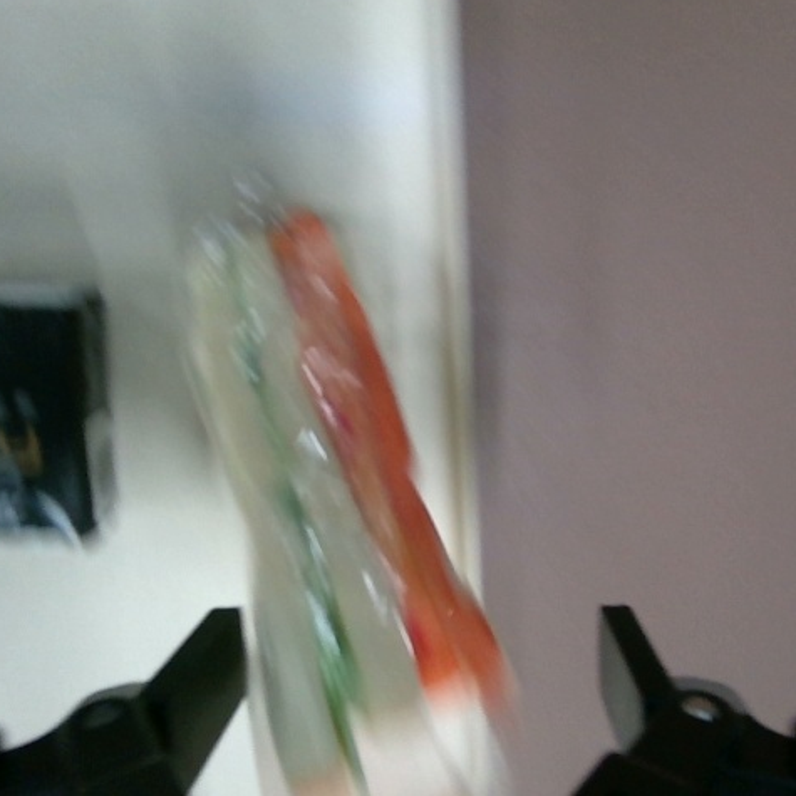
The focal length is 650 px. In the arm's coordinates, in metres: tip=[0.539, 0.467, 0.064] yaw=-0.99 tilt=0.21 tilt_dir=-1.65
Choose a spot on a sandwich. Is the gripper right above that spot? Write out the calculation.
Sandwich: at (352, 545)
Going straight down, the gripper lands at: (423, 594)
Offset right in the picture ≈ -0.016 m
Offset up in the picture ≈ 0.013 m
Picture right, in the arm's axes = (cos(yaw), sin(yaw)) = (cos(-0.99), sin(-0.99)) = (0.549, -0.836)
Picture up, in the arm's axes = (-sin(yaw), cos(yaw)) = (0.836, 0.549)
Move = offset right × picture right + offset up × picture up = -0.016 × (0.549, -0.836) + 0.013 × (0.836, 0.549) = (0.002, 0.021) m
Target = tip + move = (0.539, 0.467) + (0.002, 0.021) = (0.541, 0.488) m
Length of the move = √(0.002² + 0.021²) = 0.021 m
Lined up (within 0.02 m)? 0.021 ≥ 0.02, so no
